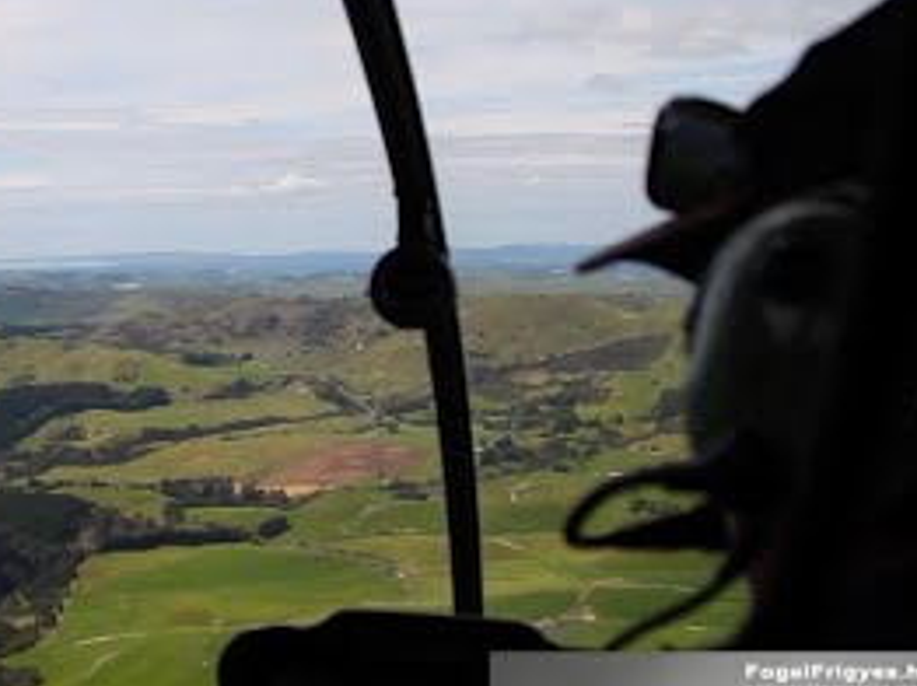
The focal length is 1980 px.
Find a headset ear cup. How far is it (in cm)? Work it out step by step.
Pixel: (771, 337)
Endpoints: (750, 519), (803, 201)
Size in pixels = sqrt((803 - 750)^2 + (519 - 201)^2) = 322 px
Actual size: about 10.5 cm
Distance = focal length * actual size / size in pixels = 1980 * 10.5 / 322 = 64.6 cm
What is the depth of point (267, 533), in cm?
96.2
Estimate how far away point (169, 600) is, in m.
0.94
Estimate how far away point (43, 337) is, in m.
0.94
